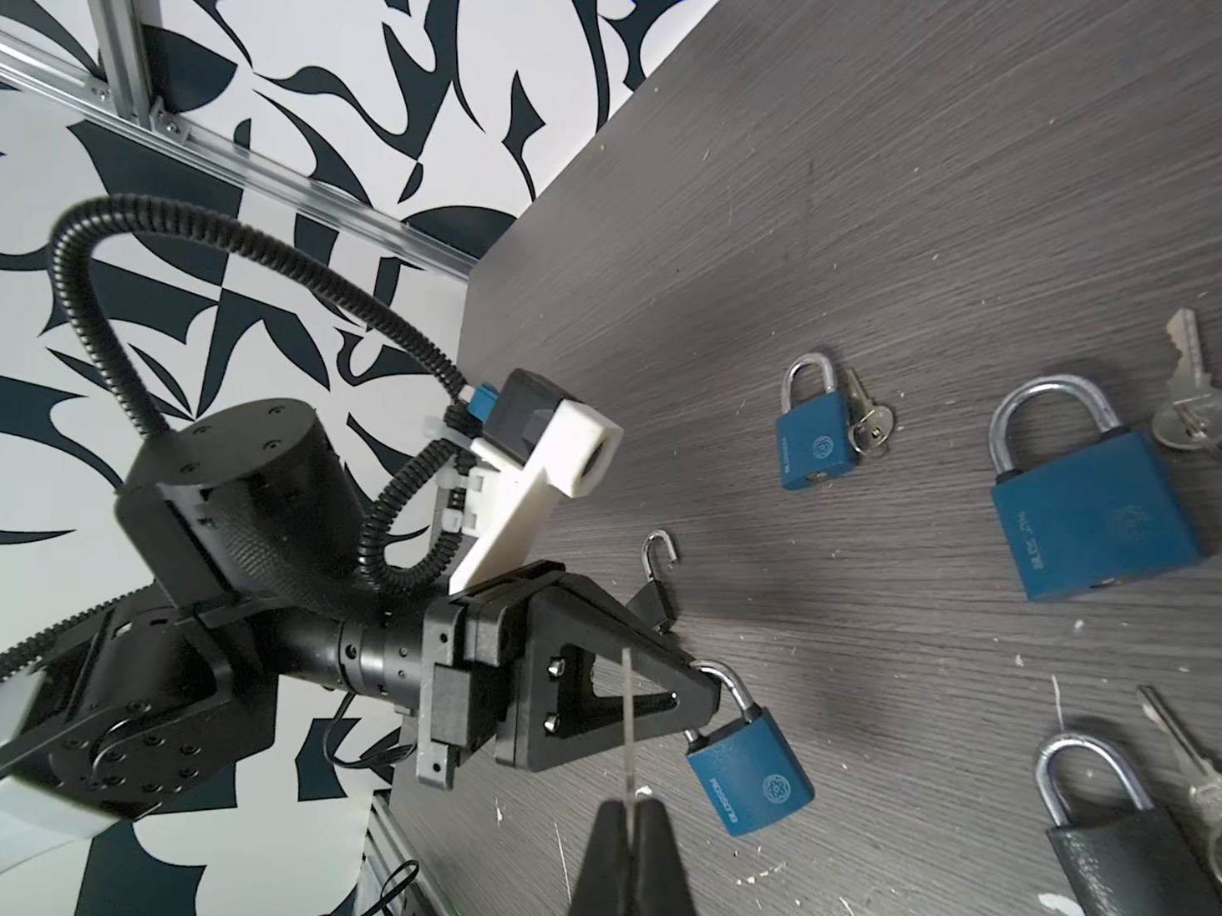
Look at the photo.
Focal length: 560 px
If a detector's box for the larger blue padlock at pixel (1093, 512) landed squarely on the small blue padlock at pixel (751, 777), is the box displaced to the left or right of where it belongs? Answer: Left.
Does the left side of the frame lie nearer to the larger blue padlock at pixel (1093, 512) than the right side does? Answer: No.
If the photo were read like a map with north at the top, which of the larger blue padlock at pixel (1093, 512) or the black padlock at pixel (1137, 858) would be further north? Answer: The larger blue padlock.
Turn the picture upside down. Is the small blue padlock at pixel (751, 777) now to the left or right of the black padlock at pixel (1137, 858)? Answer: Right.
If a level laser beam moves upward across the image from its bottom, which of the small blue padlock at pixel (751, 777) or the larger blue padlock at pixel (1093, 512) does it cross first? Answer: The small blue padlock.
